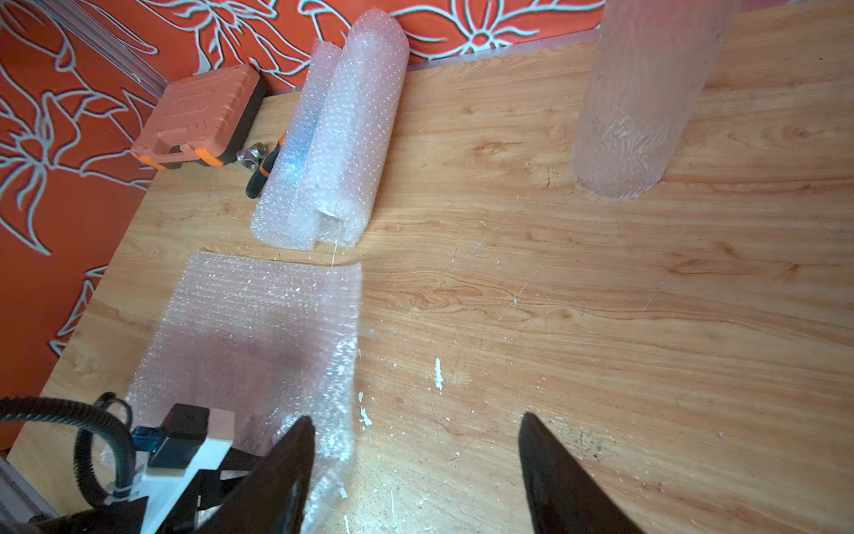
[INFO] the bubble wrap sheet at (318, 206) offset from gripper (L/R): left: 0.117 metres
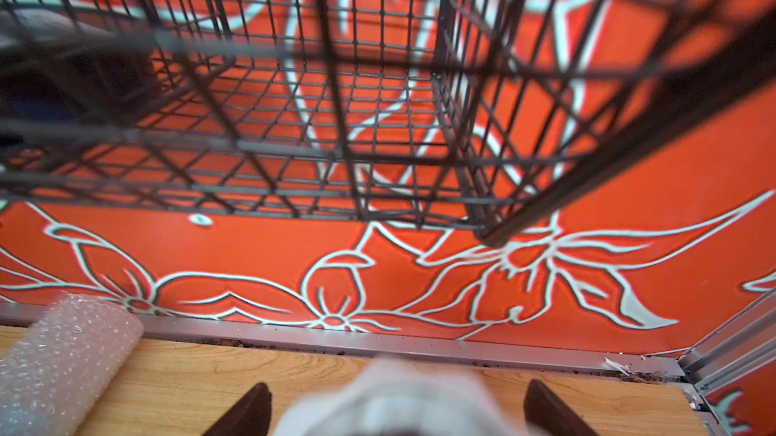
[INFO] the bubble wrap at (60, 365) offset from gripper (L/R): left: 0.283 metres
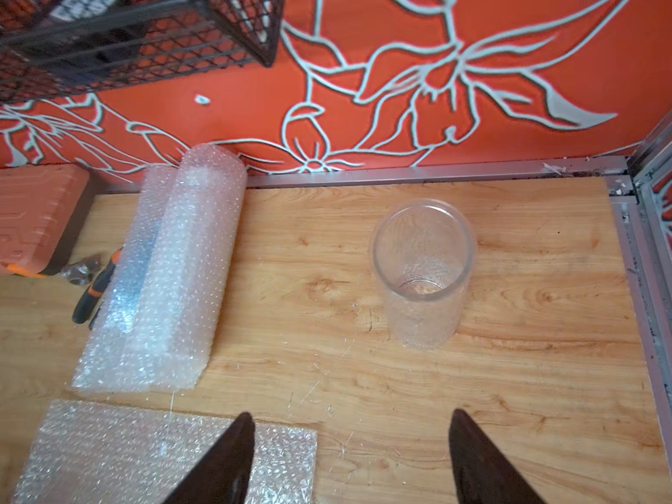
[INFO] the bubble wrap sheet at (148, 346) offset from gripper (L/R): left: 0.235 metres
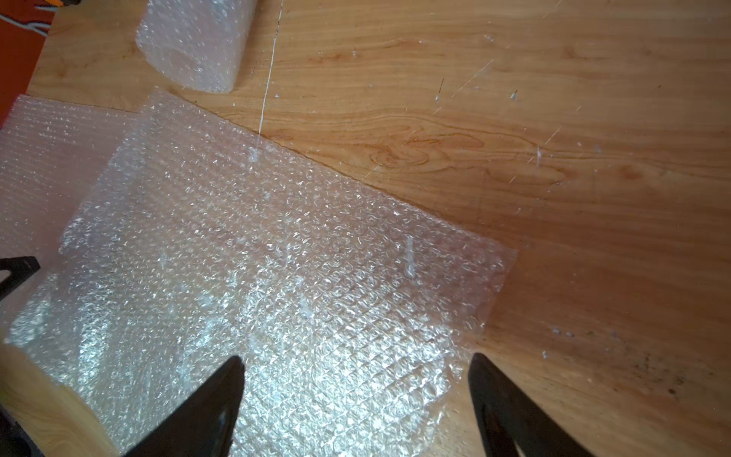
[INFO] the bubble wrap at (229, 250) offset from gripper (L/R): left: 0.121 metres
